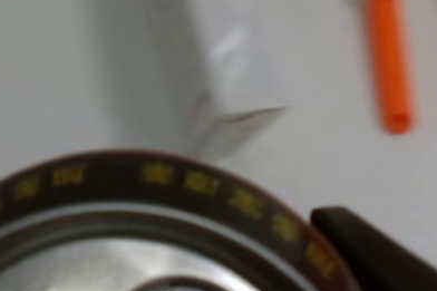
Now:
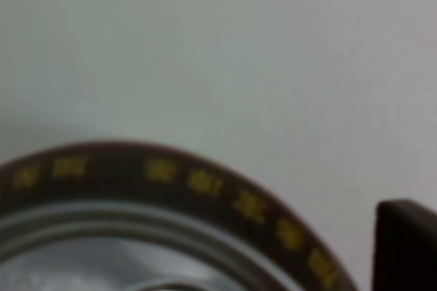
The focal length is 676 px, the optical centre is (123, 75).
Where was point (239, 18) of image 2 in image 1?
out of view
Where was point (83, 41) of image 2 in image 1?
out of view
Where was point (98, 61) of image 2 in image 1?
out of view
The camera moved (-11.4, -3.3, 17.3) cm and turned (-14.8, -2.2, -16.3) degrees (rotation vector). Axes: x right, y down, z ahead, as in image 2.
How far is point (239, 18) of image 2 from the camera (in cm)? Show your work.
In image 1: out of view, so can't triangulate
Depth ≈ 18.3 cm
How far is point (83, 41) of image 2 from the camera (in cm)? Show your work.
In image 1: out of view, so can't triangulate
Depth ≈ 18.5 cm
